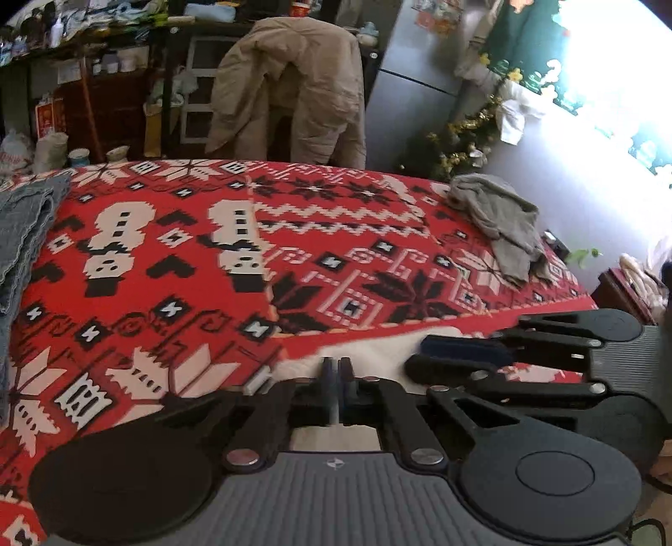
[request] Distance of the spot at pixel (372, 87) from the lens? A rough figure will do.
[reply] 127 cm
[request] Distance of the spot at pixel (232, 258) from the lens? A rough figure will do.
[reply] 27 cm
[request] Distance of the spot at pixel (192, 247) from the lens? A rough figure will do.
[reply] 27 cm
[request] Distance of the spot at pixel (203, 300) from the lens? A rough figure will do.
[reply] 23 cm
